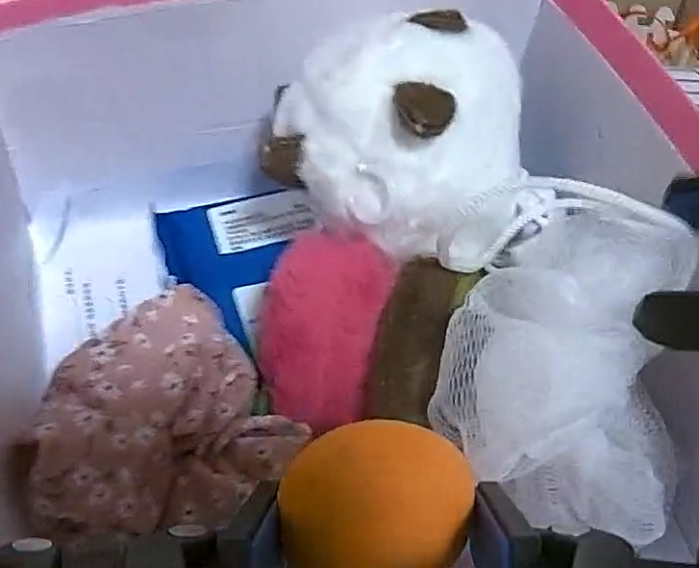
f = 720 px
Operator: Guess how far the spot at pixel column 348, row 411 is from the lens.
Robot: roughly 0.182 m
Operator: Verify: the floral cloth at pixel column 144, row 411 has smaller depth from the camera than the orange ball at pixel column 376, row 515.
Robot: no
Operator: closer to camera: the white plush toy at pixel column 411, row 142 or the spot at pixel column 638, row 155?
Robot: the white plush toy at pixel column 411, row 142
Operator: Compare the depth of the spot at pixel column 634, row 121 and the spot at pixel column 68, row 367. Which is farther?
Robot: the spot at pixel column 634, row 121
